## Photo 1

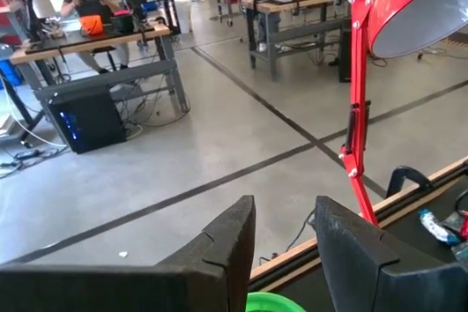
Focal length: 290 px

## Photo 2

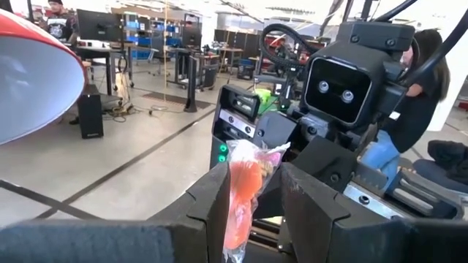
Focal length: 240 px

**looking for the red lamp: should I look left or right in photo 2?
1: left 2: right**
1

